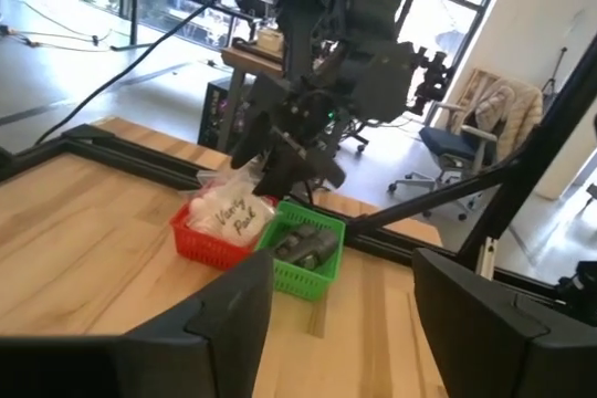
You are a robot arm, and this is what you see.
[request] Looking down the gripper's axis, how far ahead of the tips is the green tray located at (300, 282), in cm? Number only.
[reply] 31.4
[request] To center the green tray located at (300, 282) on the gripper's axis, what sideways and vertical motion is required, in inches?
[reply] left by 1.3 and down by 8.1
